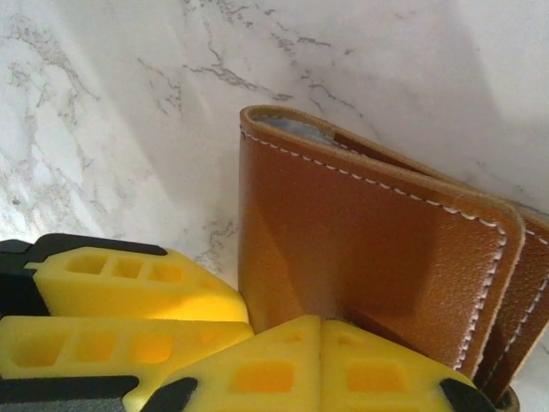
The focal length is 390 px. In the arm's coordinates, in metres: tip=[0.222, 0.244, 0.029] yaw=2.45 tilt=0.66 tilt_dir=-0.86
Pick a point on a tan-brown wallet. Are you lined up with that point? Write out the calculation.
Tan-brown wallet: pixel (359, 234)
Going straight down, the gripper lands at: (367, 297)
Gap right in the picture ~ 0.008 m (as if seen from straight overhead; perspective puts the point's pixel left of the landing spot)
Gap up in the picture ~ 0.029 m
Picture right, in the arm's axes = (cos(yaw), sin(yaw)) = (cos(2.45), sin(2.45)) = (-0.770, 0.638)
Picture up, in the arm's axes = (-sin(yaw), cos(yaw)) = (-0.638, -0.770)
Move = gap right * picture right + gap up * picture up = 0.008 * (-0.770, 0.638) + 0.029 * (-0.638, -0.770) = (-0.025, -0.017) m
Goal = tip + move = (0.222, 0.244) + (-0.025, -0.017) = (0.197, 0.227) m
Length of the move = sqrt((-0.025)**2 + (-0.017)**2) = 0.030 m
Lined up (within 0.02 m)? 0.030 >= 0.02, so no
